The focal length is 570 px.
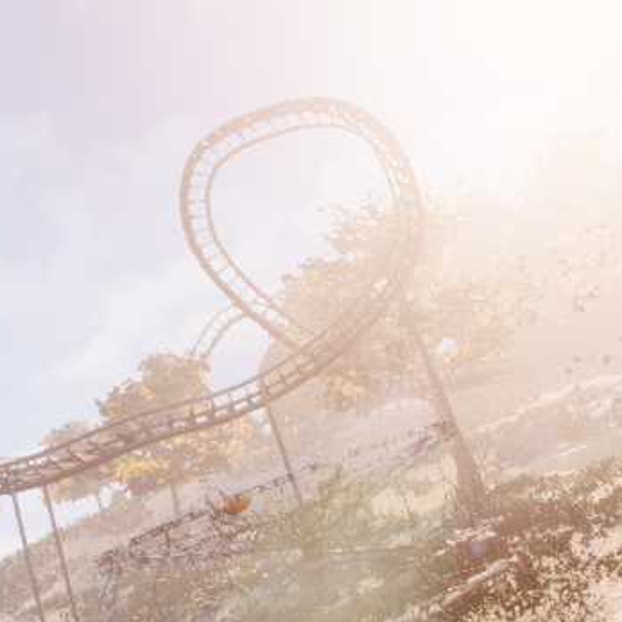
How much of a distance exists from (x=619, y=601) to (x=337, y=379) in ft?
97.1

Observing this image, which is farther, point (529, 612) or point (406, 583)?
point (406, 583)

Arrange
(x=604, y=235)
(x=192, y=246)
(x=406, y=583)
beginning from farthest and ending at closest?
(x=604, y=235)
(x=192, y=246)
(x=406, y=583)

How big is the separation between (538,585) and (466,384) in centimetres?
2996

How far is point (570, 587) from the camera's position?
9830mm

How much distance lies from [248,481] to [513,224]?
4430 cm

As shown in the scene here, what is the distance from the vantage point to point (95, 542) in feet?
208

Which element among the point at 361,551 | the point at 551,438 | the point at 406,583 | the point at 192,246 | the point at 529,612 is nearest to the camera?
the point at 529,612

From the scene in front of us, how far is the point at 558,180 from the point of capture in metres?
62.2

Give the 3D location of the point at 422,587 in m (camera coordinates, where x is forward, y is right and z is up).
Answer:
(12.86, 2.64, -6.50)

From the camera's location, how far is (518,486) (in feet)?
80.8

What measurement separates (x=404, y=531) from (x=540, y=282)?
48.8 m

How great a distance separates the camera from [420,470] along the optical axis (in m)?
45.5

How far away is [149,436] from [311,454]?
50.6m

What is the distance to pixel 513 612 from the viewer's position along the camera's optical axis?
9874 mm

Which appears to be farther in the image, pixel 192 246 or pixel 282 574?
pixel 192 246

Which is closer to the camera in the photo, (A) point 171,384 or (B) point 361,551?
(B) point 361,551

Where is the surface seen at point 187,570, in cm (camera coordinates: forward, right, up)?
(4137, -826, -1830)

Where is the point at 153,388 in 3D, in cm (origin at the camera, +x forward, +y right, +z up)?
(4541, -1126, -594)

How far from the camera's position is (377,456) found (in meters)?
59.9

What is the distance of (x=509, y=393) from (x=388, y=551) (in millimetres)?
60502

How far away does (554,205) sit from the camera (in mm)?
61321

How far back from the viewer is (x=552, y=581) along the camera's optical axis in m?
10.4
